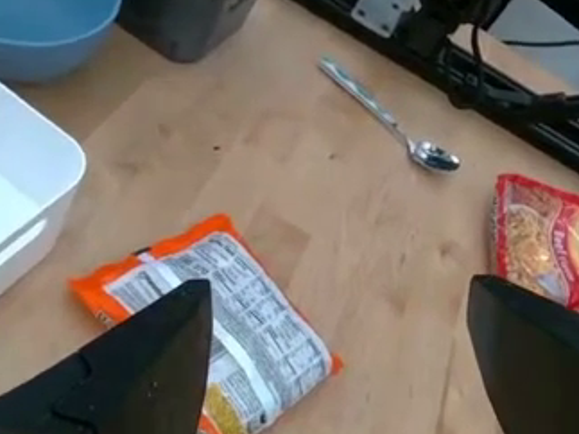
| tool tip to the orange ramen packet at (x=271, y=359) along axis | 199 mm |
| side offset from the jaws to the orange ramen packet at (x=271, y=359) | Left: 17 mm |
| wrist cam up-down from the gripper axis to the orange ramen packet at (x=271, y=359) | Down: 158 mm |
